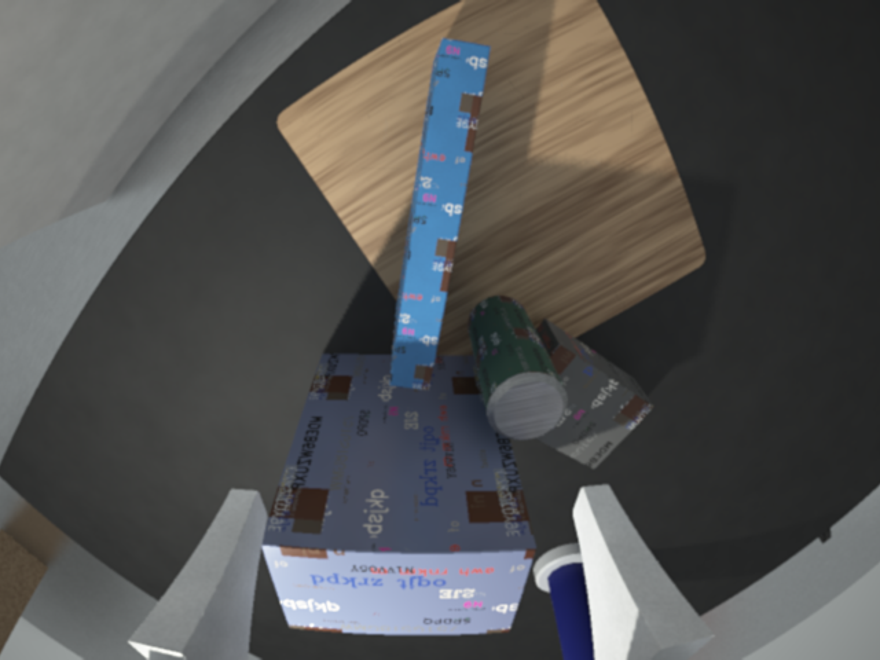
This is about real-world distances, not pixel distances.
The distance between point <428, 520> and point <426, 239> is 0.156 metres.
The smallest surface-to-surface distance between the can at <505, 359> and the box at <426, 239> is 0.037 metres.
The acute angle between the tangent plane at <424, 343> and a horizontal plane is 0 deg.
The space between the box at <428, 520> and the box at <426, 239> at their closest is 0.041 metres.
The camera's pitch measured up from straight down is 26 deg.
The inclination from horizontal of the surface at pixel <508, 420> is 0 deg.
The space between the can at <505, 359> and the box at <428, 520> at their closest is 0.007 metres.
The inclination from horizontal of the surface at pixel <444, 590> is 0 deg.
